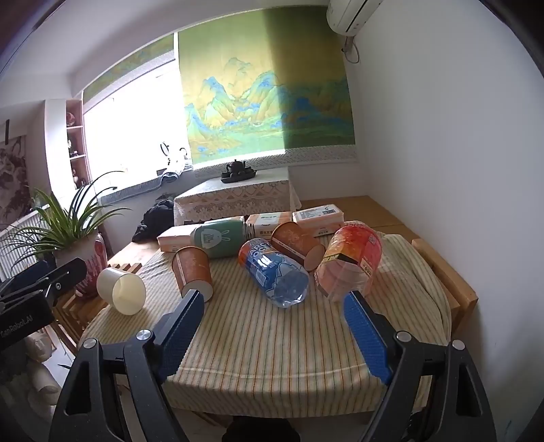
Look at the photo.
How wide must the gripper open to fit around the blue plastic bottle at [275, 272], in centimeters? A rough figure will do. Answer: 6 centimeters
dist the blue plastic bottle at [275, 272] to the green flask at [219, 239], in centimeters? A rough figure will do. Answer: 18 centimeters
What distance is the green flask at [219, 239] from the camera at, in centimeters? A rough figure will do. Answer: 41 centimeters
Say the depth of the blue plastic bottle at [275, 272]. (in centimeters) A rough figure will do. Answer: 27 centimeters
